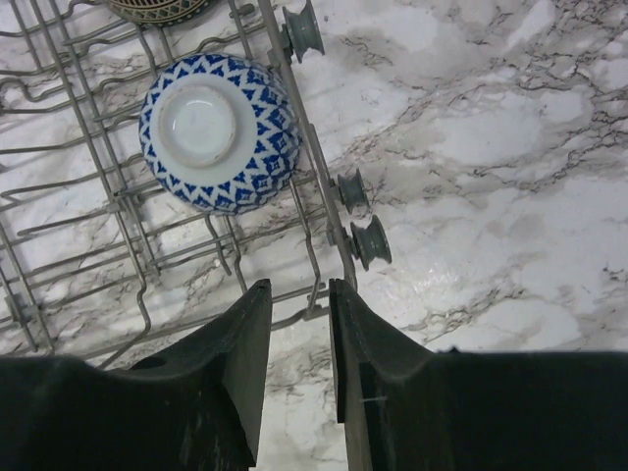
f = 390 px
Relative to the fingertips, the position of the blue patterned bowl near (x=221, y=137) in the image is higher.
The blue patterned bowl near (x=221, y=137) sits 12.7cm from the gripper's fingertips.
